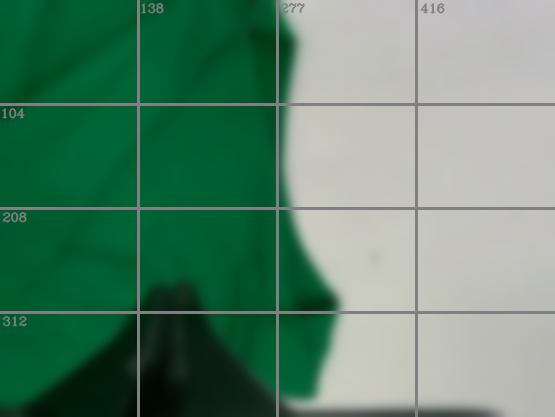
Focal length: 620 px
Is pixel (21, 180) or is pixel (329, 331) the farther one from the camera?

pixel (329, 331)

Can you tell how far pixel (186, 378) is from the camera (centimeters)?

8.7

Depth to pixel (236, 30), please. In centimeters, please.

24.3

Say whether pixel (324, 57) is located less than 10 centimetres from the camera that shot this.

no

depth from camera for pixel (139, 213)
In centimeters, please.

27.4

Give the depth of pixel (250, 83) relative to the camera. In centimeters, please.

27.0

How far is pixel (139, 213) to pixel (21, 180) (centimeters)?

5.4

